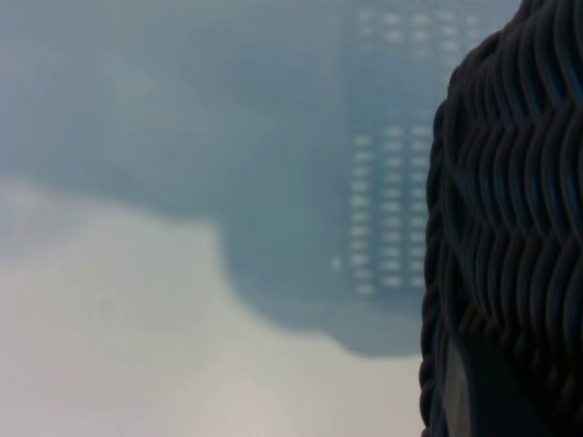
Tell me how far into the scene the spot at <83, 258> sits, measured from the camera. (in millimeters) About 171 millimeters from the camera.
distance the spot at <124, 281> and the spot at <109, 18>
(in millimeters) The distance is about 96 millimeters.
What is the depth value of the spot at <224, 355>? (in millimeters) Roughly 185 millimeters from the viewpoint.
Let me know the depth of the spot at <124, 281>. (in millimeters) 175 millimeters, roughly.
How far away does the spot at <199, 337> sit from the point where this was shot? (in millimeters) Its depth is about 183 millimeters.
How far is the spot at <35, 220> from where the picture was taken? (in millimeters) 167 millimeters.
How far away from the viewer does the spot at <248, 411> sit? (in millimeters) It's about 188 millimeters away.
